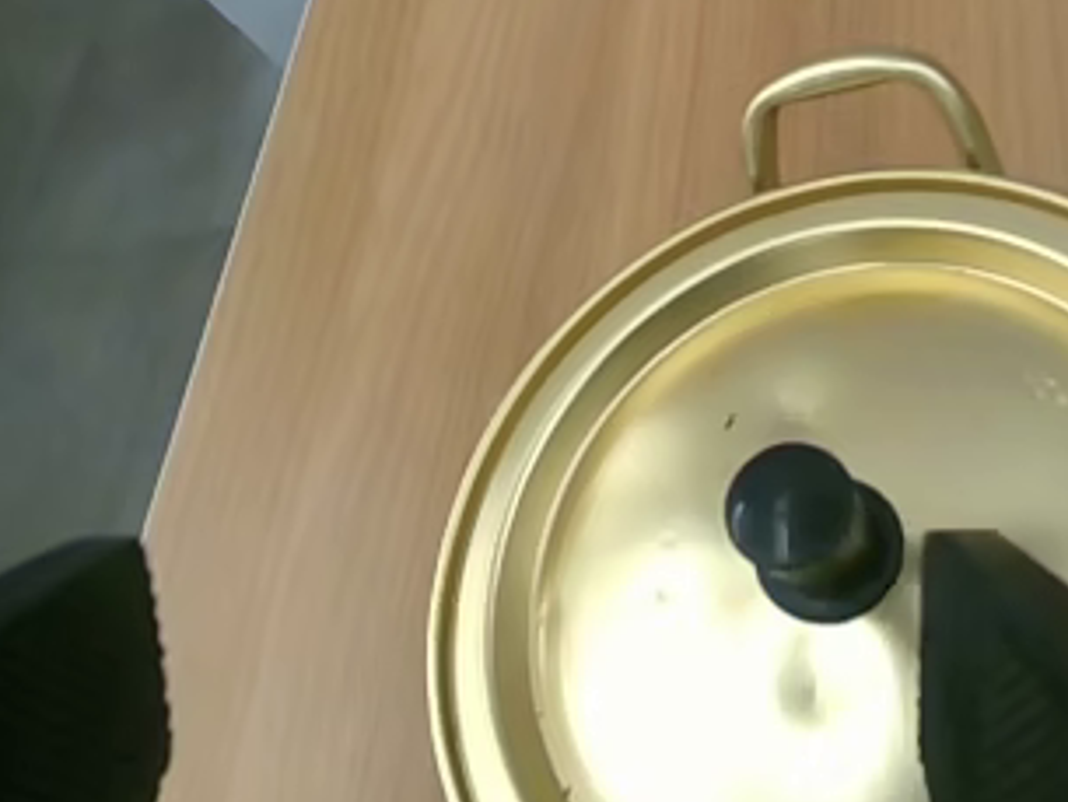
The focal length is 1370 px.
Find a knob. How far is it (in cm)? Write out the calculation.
Pixel: (810, 523)
Endpoints: (744, 464), (880, 600)
Apparent size = √((880 − 744)² + (600 − 464)²) = 192 px
Actual size ≈ 3.3 cm
Depth = focal length × actual size ÷ apparent size = 1370 × 3.3 ÷ 192 = 23.5 cm
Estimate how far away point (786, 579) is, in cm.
23.1
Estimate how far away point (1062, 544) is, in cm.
23.5
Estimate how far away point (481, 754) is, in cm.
25.4
